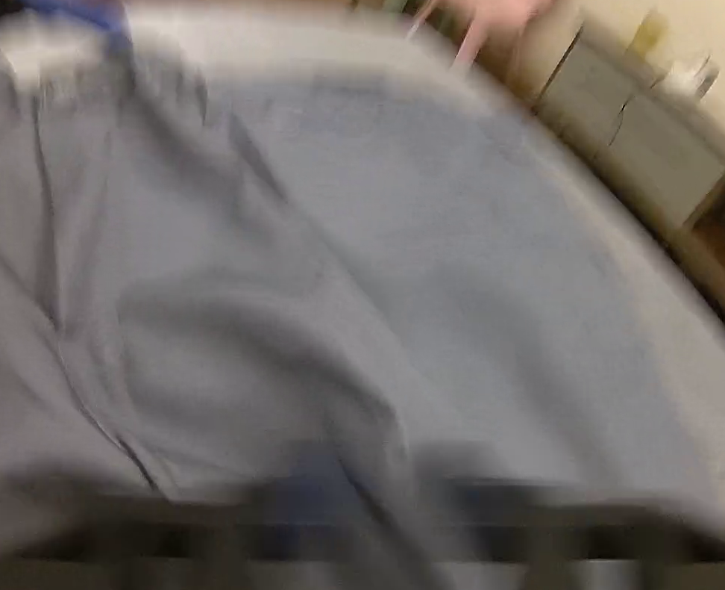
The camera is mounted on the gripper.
**Question:** At what distance from the camera does the point at column 457, row 117 appear? [m] Just the number.
**Answer:** 0.48

**Question:** Distance of the point at column 403, row 15 from the lens? [m] Just the number.
**Answer:** 2.22

**Question:** Guess how far the point at column 606, row 33 is from the lens. [m] Just the number.
**Answer:** 1.70

**Question:** depth check: the point at column 586, row 13 beyond the point at column 687, row 414?
**Answer:** yep

**Question:** How far away from the viewer does the point at column 416, row 169 sit? [m] Just the number.
**Answer:** 0.40

**Question:** Depth of the point at column 575, row 109 from the viewer? [m] Just the number.
**Answer:** 1.51

**Question:** Can you measure the point at column 586, row 13 to the point at column 606, row 33? [m] Just the number.
**Answer:** 0.12

